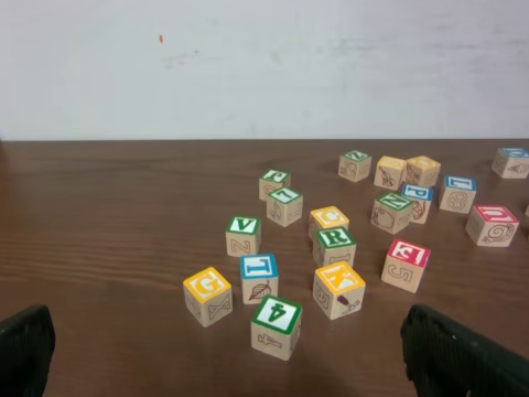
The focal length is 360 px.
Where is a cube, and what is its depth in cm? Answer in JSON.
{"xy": [277, 320], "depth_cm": 25.8}
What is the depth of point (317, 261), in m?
0.344
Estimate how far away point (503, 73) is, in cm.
52.0
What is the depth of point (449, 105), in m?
0.551
